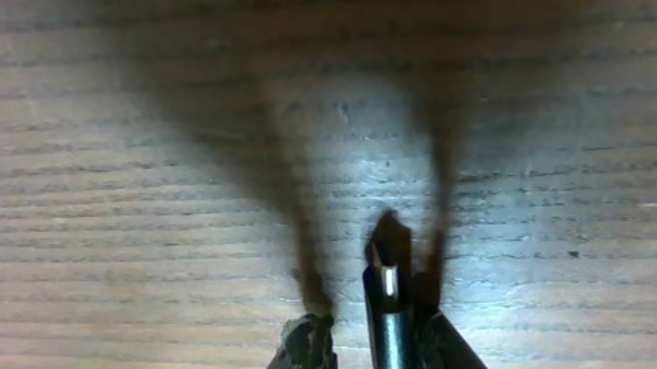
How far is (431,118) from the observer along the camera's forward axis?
0.061m

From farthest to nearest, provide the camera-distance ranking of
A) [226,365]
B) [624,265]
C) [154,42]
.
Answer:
1. [226,365]
2. [624,265]
3. [154,42]

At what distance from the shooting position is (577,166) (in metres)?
0.064

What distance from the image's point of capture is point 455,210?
0.072 meters

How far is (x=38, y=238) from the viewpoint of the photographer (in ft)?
0.282

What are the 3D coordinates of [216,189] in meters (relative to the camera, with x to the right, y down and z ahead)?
(-0.016, 0.001, 0.073)

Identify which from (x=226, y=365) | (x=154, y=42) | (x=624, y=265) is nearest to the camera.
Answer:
(x=154, y=42)

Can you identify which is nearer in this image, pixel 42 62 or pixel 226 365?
pixel 42 62

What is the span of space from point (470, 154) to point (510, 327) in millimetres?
48

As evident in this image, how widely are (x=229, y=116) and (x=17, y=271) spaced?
6.0cm

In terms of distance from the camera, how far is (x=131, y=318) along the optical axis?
104 mm

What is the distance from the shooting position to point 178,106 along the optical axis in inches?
2.47

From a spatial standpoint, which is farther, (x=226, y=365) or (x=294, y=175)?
(x=226, y=365)

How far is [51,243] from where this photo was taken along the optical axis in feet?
0.284

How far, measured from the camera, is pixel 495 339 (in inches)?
3.89

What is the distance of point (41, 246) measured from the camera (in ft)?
0.287

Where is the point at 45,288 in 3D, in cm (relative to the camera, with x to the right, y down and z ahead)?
(-5.4, 2.0, 9.8)

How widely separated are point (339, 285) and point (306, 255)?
10 mm

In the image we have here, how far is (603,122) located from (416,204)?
0.089ft

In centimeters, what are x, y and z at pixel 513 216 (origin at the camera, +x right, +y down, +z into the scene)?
(2.8, 0.5, 7.2)

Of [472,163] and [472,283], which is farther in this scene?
[472,283]

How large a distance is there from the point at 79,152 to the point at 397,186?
0.147ft
